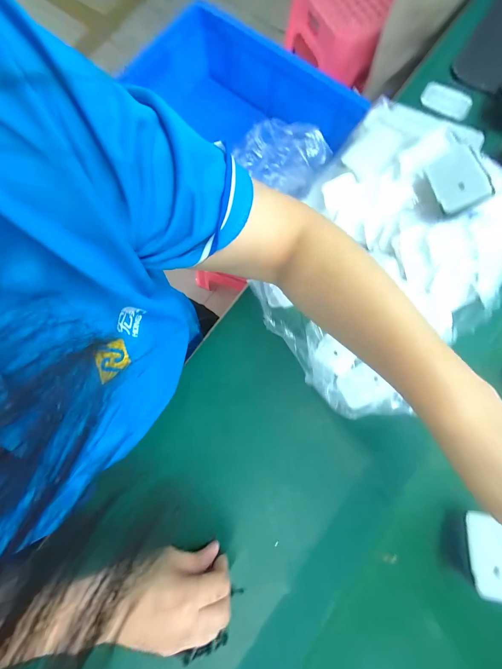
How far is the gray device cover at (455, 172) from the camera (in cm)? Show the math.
Endpoints: (455, 137), (486, 200)
Real span: about 7.8 cm
Span in the image = sqrt((486 - 455)^2 + (200 - 137)^2) = 70 px
Focal length: about 250 px
Depth = focal length * real span / span in the image = 250 * 7.8 / 70 = 27.9 cm
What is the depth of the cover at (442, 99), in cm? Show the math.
Endpoints: (421, 92), (470, 110)
Real span: about 7.9 cm
Span in the image = sqrt((470 - 421)^2 + (110 - 92)^2) = 52 px
Depth = focal length * real span / span in the image = 250 * 7.9 / 52 = 38.0 cm
